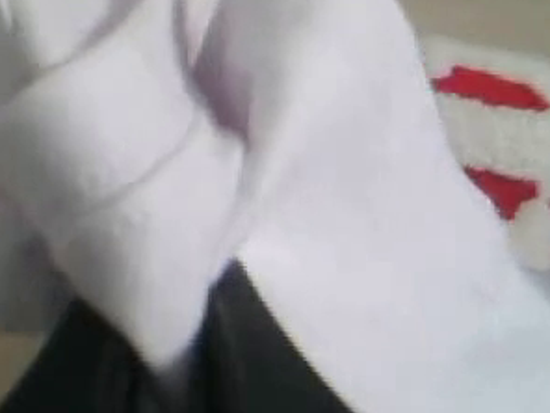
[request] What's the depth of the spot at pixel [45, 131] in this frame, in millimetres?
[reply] 104 millimetres
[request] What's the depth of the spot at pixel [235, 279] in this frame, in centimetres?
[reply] 11.0 centimetres
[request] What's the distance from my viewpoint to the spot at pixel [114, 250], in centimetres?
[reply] 10.1 centimetres
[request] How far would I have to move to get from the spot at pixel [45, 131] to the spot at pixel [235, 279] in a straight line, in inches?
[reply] 1.1 inches
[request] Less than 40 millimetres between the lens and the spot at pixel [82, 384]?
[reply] no
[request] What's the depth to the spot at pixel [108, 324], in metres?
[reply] 0.096 metres
